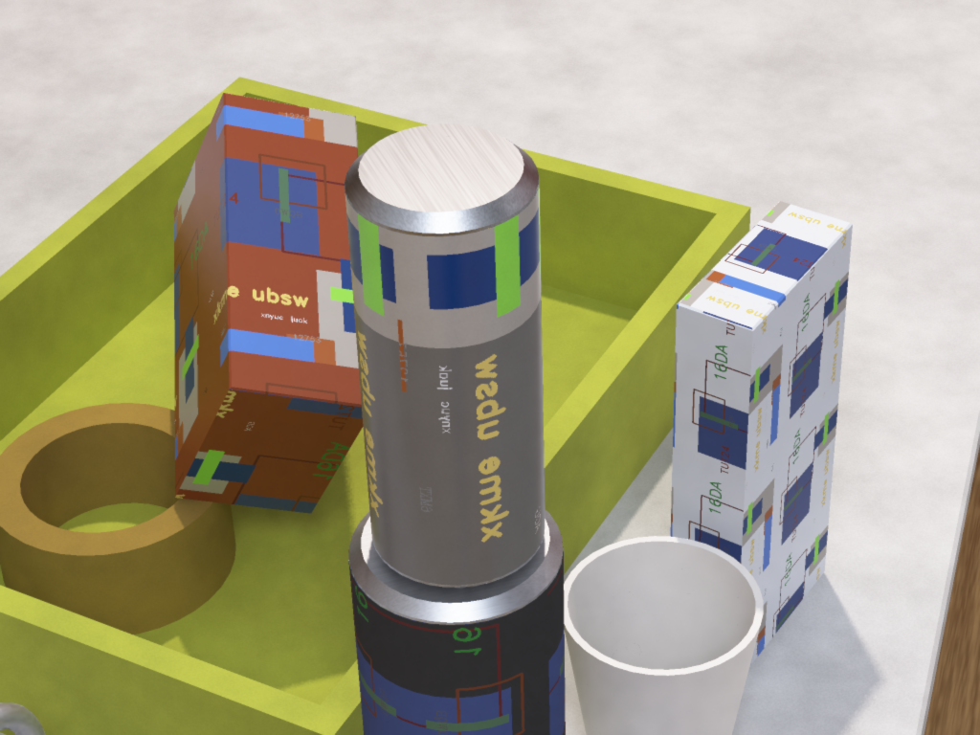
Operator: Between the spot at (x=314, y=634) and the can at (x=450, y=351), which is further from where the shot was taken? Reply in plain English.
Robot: Ranking the can at (x=450, y=351) and the spot at (x=314, y=634) by depth, the farther comes out as the spot at (x=314, y=634).
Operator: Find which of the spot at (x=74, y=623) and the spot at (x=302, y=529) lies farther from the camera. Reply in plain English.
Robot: Between the spot at (x=74, y=623) and the spot at (x=302, y=529), the object deeper in the scene is the spot at (x=302, y=529).
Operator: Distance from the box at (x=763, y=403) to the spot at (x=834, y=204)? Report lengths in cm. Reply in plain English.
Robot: The real-world distance between the spot at (x=834, y=204) and the box at (x=763, y=403) is approximately 39.7 centimetres.
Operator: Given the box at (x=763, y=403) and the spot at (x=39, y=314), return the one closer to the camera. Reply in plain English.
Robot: Between the box at (x=763, y=403) and the spot at (x=39, y=314), the one more in the foreground is the box at (x=763, y=403).
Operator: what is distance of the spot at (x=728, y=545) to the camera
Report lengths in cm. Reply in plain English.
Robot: The estimated depth of the spot at (x=728, y=545) from the camera is 93.1 centimetres.
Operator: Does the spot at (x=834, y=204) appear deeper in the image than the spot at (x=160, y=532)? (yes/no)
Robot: Yes
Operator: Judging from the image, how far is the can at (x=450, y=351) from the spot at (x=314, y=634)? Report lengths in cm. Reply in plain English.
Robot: The actual distance between the can at (x=450, y=351) and the spot at (x=314, y=634) is close to 39.9 centimetres.
